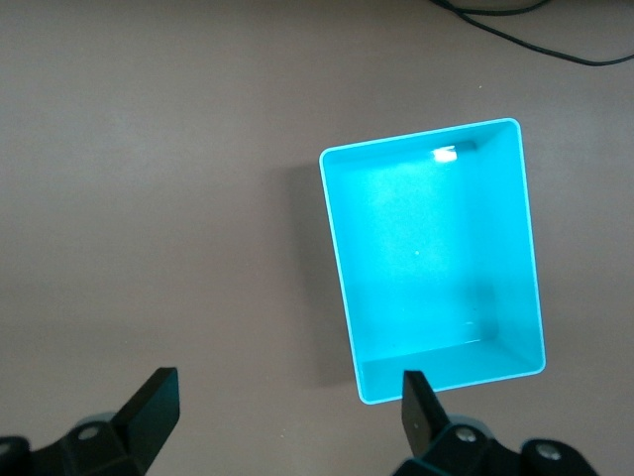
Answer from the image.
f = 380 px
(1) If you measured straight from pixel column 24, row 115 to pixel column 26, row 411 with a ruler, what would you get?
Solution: About 0.432 m
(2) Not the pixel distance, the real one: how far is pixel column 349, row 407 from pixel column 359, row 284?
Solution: About 0.193 m
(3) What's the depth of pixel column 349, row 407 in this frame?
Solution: About 0.584 m
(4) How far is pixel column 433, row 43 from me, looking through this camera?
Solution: About 0.531 m
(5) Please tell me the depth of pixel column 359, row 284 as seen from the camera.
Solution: About 0.562 m
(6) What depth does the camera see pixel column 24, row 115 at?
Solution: About 0.526 m
